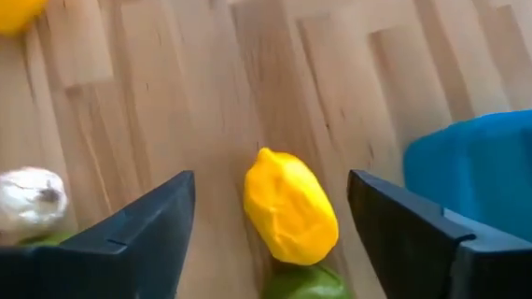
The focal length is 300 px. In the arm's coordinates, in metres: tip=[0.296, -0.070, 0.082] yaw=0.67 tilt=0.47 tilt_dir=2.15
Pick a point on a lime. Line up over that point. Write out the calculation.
Lime: pixel (308, 284)
Going straight down, the gripper lands at: (262, 177)
Error right in the image: about 0.025 m
Error up in the image: about -0.060 m
Image right, in the arm's axes = (cos(yaw), sin(yaw)) = (cos(0.67), sin(0.67)) = (0.784, 0.621)
Image up, in the arm's axes = (-sin(yaw), cos(yaw)) = (-0.621, 0.784)
Move = error right * image right + error up * image up = 0.025 * (0.784, 0.621) + (-0.060) * (-0.621, 0.784) = (0.057, -0.032) m
Goal = tip + move = (0.296, -0.070) + (0.057, -0.032) = (0.353, -0.102) m
Length of the move = sqrt(0.057^2 + (-0.032)^2) = 0.065 m
Already lined up (within 0.02 m)? 0.065 >= 0.02, so no
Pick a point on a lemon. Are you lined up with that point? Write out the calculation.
Lemon: pixel (289, 207)
Going straight down, the gripper lands at: (262, 177)
Error right in the image: about 0.013 m
Error up in the image: about -0.016 m
Image right, in the arm's axes = (cos(yaw), sin(yaw)) = (cos(0.67), sin(0.67)) = (0.784, 0.621)
Image up, in the arm's axes = (-sin(yaw), cos(yaw)) = (-0.621, 0.784)
Move = error right * image right + error up * image up = 0.013 * (0.784, 0.621) + (-0.016) * (-0.621, 0.784) = (0.020, -0.004) m
Goal = tip + move = (0.296, -0.070) + (0.020, -0.004) = (0.316, -0.074) m
Length of the move = sqrt(0.020^2 + (-0.004)^2) = 0.02040 m
Lined up (within 0.02 m)? 0.02040 >= 0.02, so no
